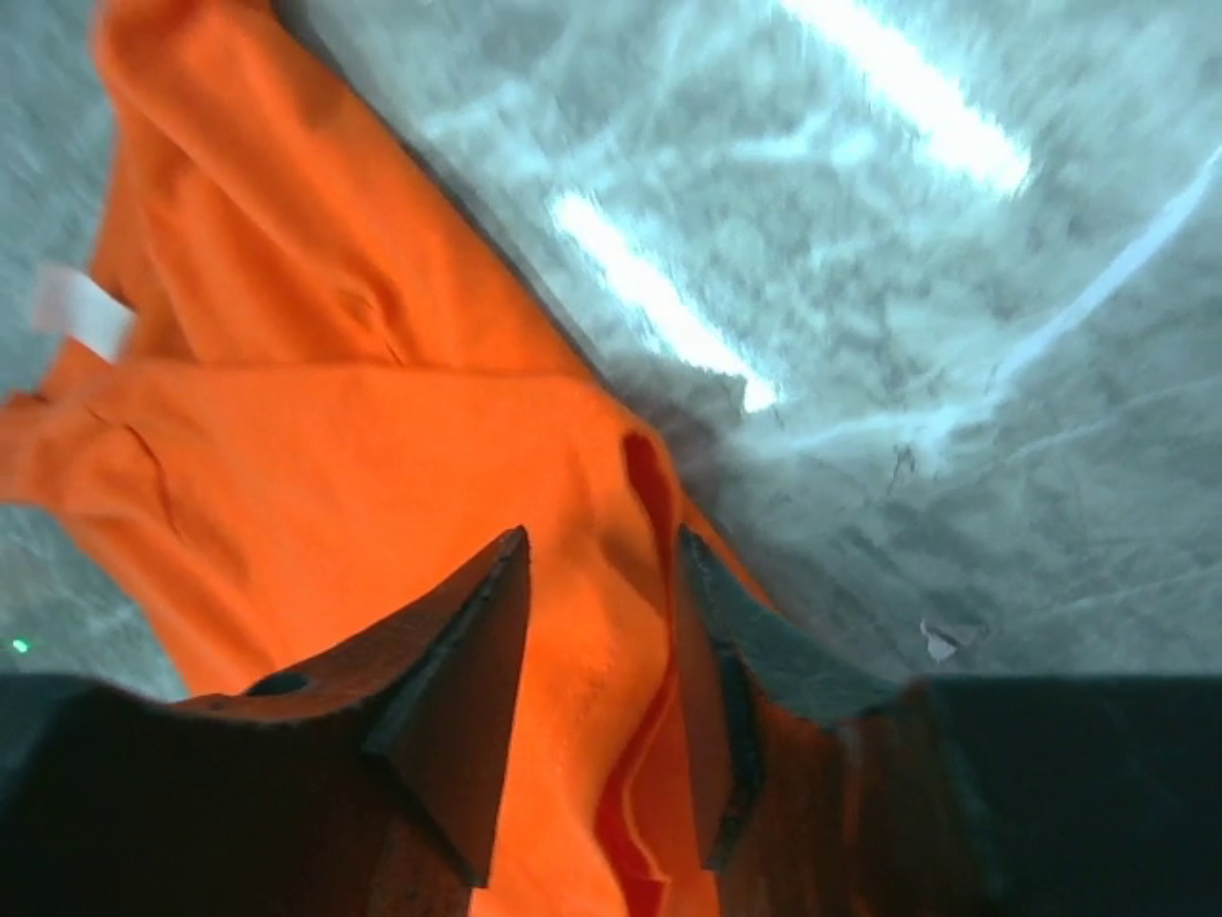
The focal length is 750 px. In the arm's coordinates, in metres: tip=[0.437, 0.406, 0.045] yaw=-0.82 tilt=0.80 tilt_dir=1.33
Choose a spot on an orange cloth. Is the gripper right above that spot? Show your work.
Orange cloth: at (340, 400)
Going straight down, the gripper lands at: (620, 535)
Gap right in the image: about -0.080 m
Gap up in the image: about 0.023 m
Image right, in the arm's axes = (cos(yaw), sin(yaw)) = (cos(-0.82), sin(-0.82)) = (0.682, -0.731)
Image up, in the arm's axes = (-sin(yaw), cos(yaw)) = (0.731, 0.682)
Move = gap right * image right + gap up * image up = -0.080 * (0.682, -0.731) + 0.023 * (0.731, 0.682) = (-0.038, 0.074) m
Goal = tip + move = (0.437, 0.406) + (-0.038, 0.074) = (0.399, 0.480) m
Length of the move = sqrt((-0.038)^2 + 0.074^2) = 0.083 m
Lined up (within 0.02 m)? 0.083 >= 0.02, so no
